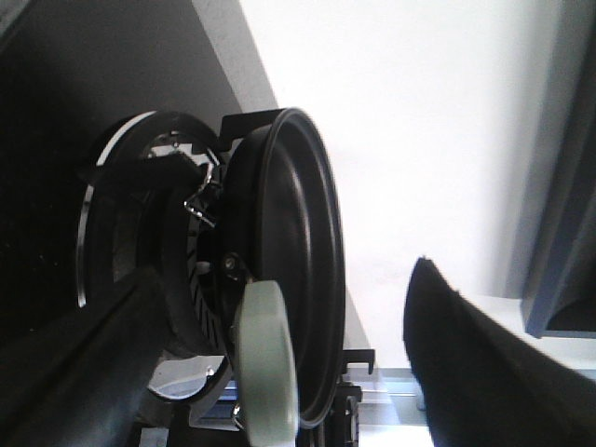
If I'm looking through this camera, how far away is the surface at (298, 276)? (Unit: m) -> 0.315 m.
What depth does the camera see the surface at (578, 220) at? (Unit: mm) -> 548 mm.
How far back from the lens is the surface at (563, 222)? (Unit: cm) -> 56.6 cm.
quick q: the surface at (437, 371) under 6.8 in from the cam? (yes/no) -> Yes.
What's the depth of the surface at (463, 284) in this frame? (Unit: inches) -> 32.3 in.
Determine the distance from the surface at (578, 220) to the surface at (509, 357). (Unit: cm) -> 56.0 cm.
